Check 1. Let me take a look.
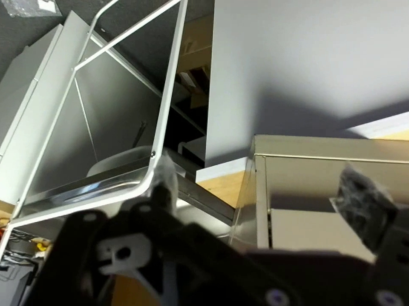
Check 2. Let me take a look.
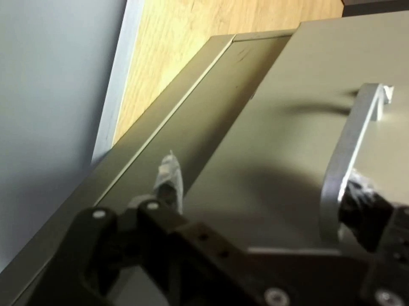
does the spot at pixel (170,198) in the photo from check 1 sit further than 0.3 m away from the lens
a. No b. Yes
a
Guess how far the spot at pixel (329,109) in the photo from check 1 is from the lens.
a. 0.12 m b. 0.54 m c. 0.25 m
b
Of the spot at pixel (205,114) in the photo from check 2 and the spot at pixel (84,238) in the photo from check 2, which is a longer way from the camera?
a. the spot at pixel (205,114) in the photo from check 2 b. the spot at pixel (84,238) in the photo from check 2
a
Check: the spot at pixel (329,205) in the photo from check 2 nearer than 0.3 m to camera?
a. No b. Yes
b
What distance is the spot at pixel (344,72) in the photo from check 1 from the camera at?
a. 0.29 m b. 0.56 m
b
